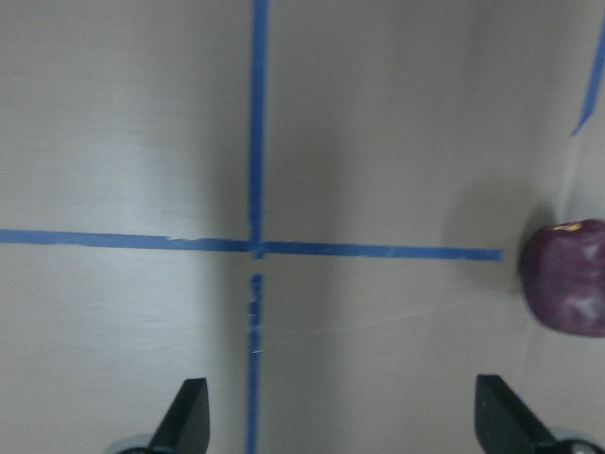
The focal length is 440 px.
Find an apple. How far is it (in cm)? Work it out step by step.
Pixel: (561, 267)
Edges: (562, 224), (562, 331)
Size in the image = 331 − 224 = 107 px
Physical size ≈ 7.8 cm
Depth = focal length × physical size ÷ size in the image = 440 × 7.8 ÷ 107 = 32.1 cm
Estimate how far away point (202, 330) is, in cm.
34.6
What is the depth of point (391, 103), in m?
0.307
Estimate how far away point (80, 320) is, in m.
0.332
